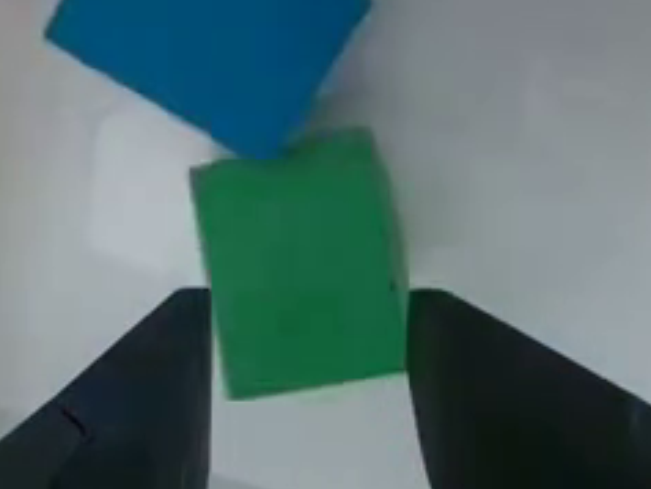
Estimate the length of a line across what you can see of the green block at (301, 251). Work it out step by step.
Physical size ≈ 3.6 cm
Edge pixels: (285, 154), (323, 384)
Size in the image = √((323 - 285)² + (384 - 154)²) = 233 px
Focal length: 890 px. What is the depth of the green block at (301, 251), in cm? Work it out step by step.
Distance = focal length × physical size / size in the image = 890 × 3.6 / 233 = 13.8 cm
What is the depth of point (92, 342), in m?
0.184
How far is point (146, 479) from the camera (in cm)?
6.9
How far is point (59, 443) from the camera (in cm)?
6.7
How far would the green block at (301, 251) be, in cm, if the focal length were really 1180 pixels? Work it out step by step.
Distance = focal length × physical size / size in the image = 1180 × 3.6 / 233 = 18.2 cm
